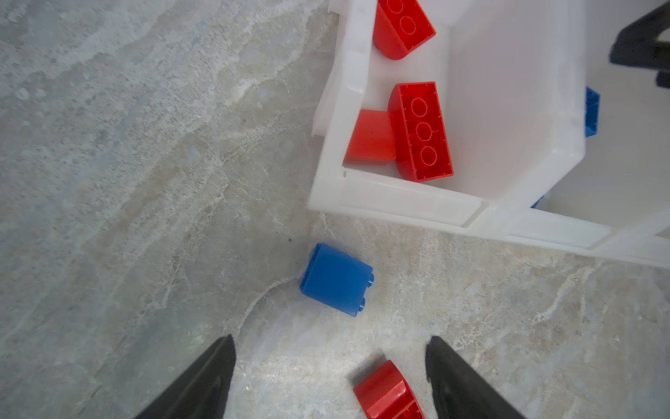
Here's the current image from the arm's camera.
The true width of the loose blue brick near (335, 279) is 39 millimeters.
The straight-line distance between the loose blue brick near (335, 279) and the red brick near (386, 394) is 73 millimeters.
